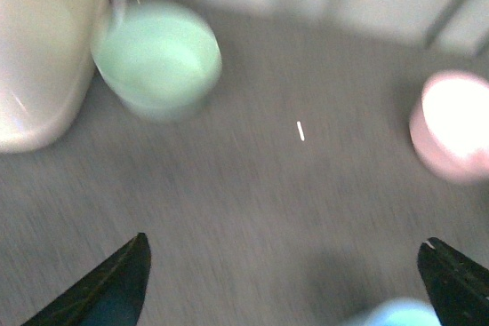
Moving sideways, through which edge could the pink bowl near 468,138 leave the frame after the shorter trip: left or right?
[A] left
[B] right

[B] right

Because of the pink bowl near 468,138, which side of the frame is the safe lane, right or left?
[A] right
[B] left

[B] left

